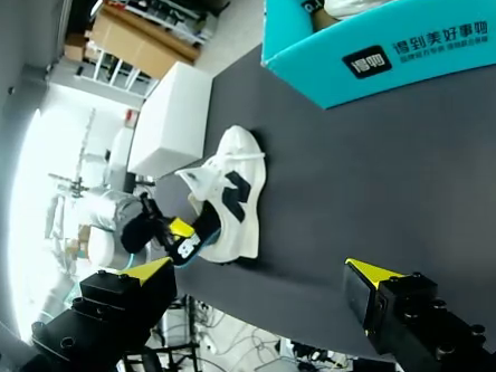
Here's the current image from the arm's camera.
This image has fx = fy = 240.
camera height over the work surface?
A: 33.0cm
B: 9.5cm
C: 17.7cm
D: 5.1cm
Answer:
A: 33.0cm
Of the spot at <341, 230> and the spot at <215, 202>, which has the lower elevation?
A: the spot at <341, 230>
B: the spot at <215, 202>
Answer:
A: the spot at <341, 230>
